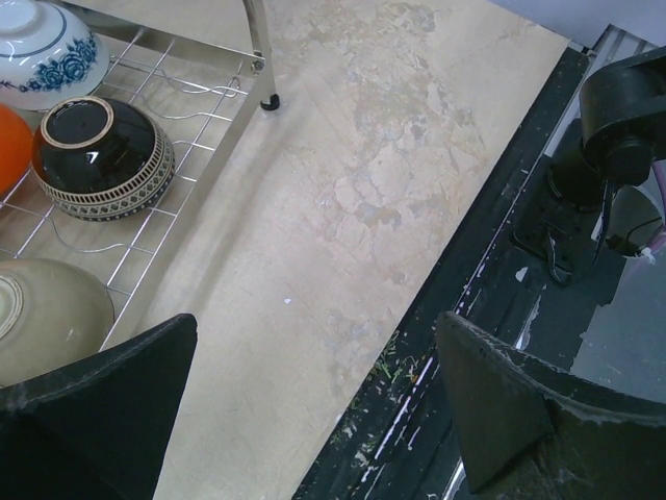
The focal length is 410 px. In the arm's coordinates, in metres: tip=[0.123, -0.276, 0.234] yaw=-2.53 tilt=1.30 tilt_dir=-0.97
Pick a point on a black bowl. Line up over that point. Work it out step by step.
Black bowl: pixel (101, 156)
Going straight down, the gripper lands at: (312, 398)
Gap right in the picture ~ -0.168 m
Gap up in the picture ~ 0.162 m
Picture right, in the arm's axes = (cos(yaw), sin(yaw)) = (cos(-2.53), sin(-2.53)) = (-0.819, -0.574)
Picture up, in the arm's axes = (-sin(yaw), cos(yaw)) = (0.574, -0.819)
Move = gap right * picture right + gap up * picture up = -0.168 * (-0.819, -0.574) + 0.162 * (0.574, -0.819) = (0.231, -0.036) m
New position = tip + move = (0.123, -0.276) + (0.231, -0.036) = (0.354, -0.312) m
Length of the move = sqrt(0.231**2 + (-0.036)**2) = 0.234 m
Already lined up (within 0.02 m)? 0.234 >= 0.02, so no
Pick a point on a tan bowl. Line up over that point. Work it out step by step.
Tan bowl: pixel (47, 328)
Going straight down, the gripper lands at: (312, 398)
Gap right in the picture ~ -0.174 m
Gap up in the picture ~ 0.029 m
Picture right, in the arm's axes = (cos(yaw), sin(yaw)) = (cos(-2.53), sin(-2.53)) = (-0.819, -0.574)
Picture up, in the arm's axes = (-sin(yaw), cos(yaw)) = (0.574, -0.819)
Move = gap right * picture right + gap up * picture up = -0.174 * (-0.819, -0.574) + 0.029 * (0.574, -0.819) = (0.159, 0.076) m
New position = tip + move = (0.123, -0.276) + (0.159, 0.076) = (0.282, -0.200) m
Length of the move = sqrt(0.159**2 + 0.076**2) = 0.176 m
Already lined up (within 0.02 m)? 0.176 >= 0.02, so no
